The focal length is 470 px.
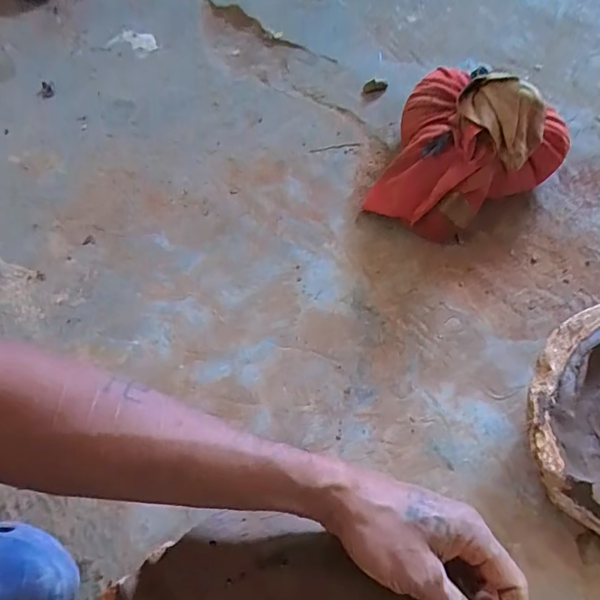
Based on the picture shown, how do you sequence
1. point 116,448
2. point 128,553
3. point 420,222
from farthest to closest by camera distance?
point 420,222 > point 128,553 > point 116,448

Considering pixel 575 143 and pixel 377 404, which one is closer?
pixel 377 404

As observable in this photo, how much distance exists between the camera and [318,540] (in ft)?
1.15

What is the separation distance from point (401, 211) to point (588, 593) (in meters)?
0.38

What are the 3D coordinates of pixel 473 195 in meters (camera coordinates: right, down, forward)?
(0.176, -0.106, 0.482)

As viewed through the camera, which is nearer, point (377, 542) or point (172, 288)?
point (377, 542)

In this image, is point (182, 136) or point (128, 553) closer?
point (128, 553)

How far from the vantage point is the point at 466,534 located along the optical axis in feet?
0.98

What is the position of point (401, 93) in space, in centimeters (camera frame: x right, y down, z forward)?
(12.9, -26.4, 60.7)

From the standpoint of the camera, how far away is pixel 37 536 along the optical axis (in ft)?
1.27

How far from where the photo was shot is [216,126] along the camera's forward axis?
0.61m

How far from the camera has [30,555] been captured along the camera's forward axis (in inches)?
14.51

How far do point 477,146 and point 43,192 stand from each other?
51.3 centimetres

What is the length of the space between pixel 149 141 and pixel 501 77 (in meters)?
0.43

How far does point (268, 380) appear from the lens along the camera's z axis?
0.47 m

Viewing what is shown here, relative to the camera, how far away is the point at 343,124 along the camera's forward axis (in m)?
0.61

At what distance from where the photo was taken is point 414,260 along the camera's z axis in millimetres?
519

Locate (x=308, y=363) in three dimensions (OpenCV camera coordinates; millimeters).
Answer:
(9, 63, 471)

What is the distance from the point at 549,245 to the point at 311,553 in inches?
15.66

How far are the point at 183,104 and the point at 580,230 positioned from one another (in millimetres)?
504

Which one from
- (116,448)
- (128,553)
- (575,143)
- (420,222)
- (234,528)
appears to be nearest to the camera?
(116,448)

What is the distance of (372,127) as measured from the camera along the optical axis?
1.956ft

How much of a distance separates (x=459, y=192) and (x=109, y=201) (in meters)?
0.41
